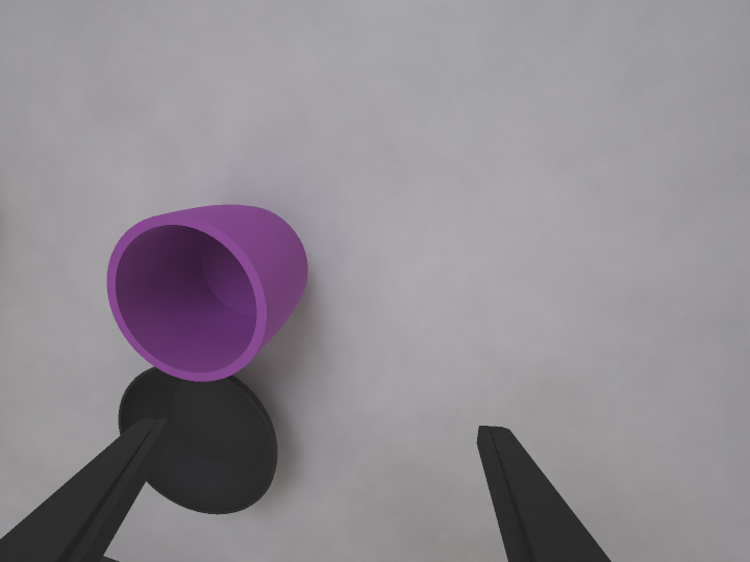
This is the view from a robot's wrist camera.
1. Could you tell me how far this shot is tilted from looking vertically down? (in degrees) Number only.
20
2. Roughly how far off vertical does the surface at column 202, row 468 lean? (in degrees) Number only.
47
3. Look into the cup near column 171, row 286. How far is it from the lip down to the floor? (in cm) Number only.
5.0
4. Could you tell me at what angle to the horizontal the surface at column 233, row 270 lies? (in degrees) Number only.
0
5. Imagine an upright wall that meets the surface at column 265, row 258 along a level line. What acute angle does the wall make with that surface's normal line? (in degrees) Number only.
89
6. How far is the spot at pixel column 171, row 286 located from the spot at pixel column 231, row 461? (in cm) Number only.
10.0
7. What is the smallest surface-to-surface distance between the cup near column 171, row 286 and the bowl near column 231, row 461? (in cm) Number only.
1.3
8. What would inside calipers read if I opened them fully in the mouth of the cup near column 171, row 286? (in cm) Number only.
5.4
